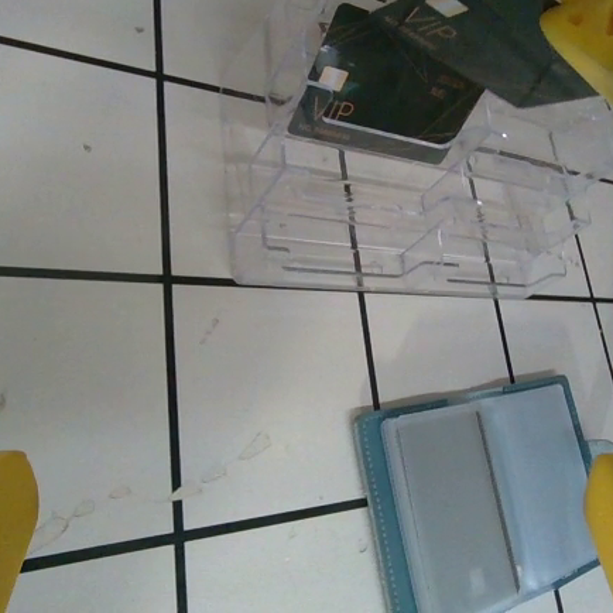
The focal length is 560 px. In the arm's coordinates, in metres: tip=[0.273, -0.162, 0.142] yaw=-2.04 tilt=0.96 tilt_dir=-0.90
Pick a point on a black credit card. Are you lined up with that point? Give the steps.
Black credit card: pixel (380, 98)
Spot straight below the gripper: (114, 489)
Offset right in the picture ≈ 0.069 m
Offset up in the picture ≈ 0.151 m
Picture right, in the arm's axes = (cos(yaw), sin(yaw)) = (cos(-2.04), sin(-2.04)) = (-0.452, -0.892)
Picture up, in the arm's axes = (-sin(yaw), cos(yaw)) = (0.892, -0.452)
Move = offset right × picture right + offset up × picture up = 0.069 × (-0.452, -0.892) + 0.151 × (0.892, -0.452) = (0.104, -0.130) m
New position = tip + move = (0.273, -0.162) + (0.104, -0.130) = (0.377, -0.292) m
Length of the move = √(0.104² + (-0.130)²) = 0.166 m
Lined up (within 0.02 m)? 0.166 ≥ 0.02, so no
